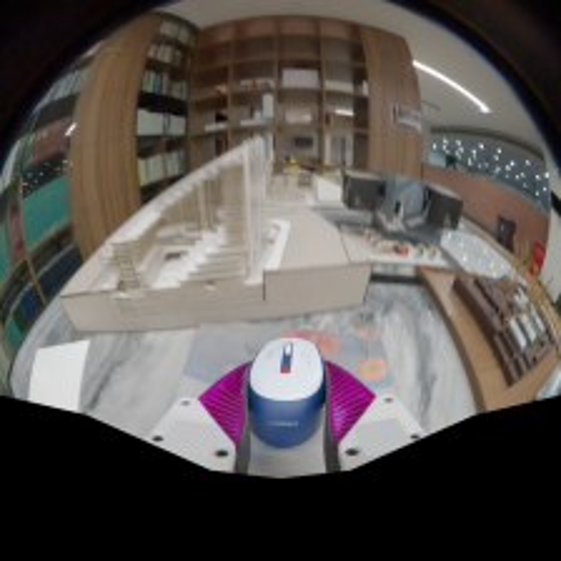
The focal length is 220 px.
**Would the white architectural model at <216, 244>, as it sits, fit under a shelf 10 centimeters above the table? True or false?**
False.

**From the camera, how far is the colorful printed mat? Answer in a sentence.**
That's 27.5 centimeters.

